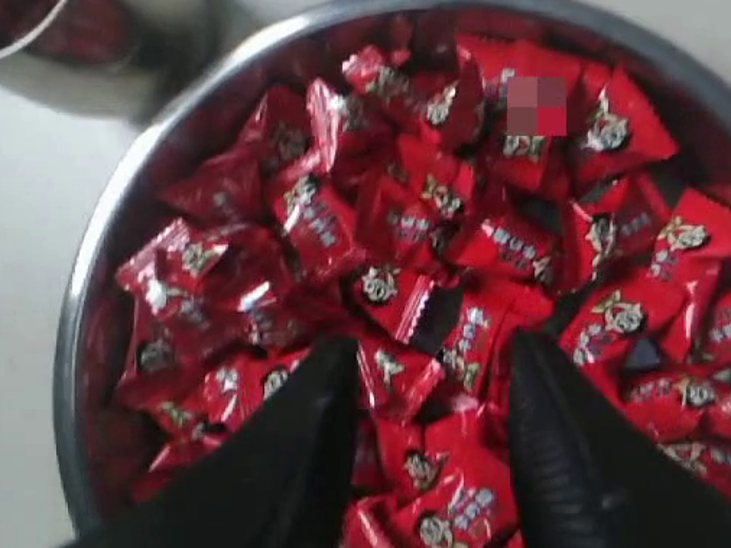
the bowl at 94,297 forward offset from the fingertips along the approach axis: 103 mm
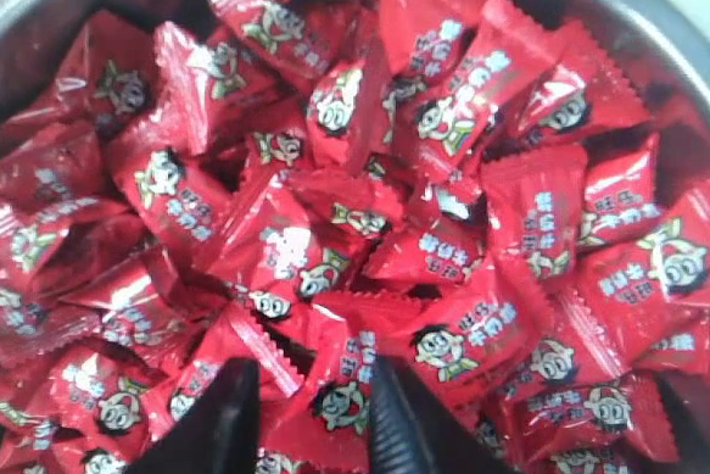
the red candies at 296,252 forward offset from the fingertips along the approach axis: 34 mm
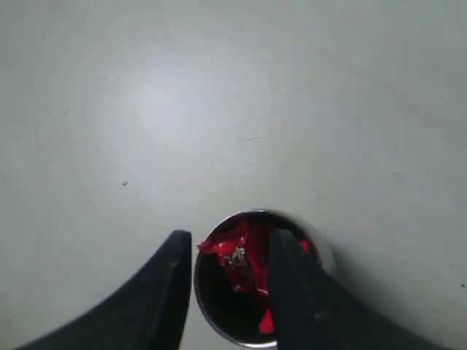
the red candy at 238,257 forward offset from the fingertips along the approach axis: 57 mm
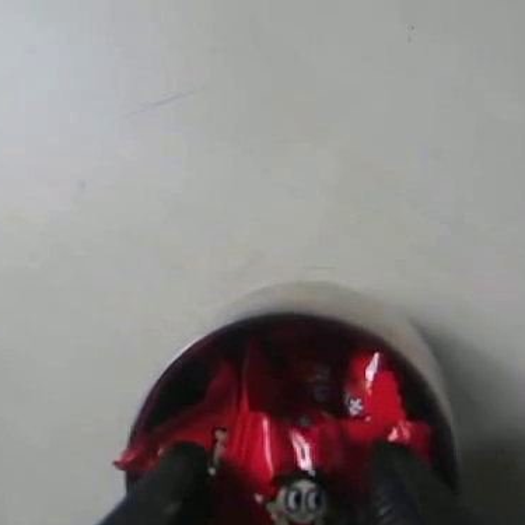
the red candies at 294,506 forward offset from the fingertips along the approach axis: 5 mm
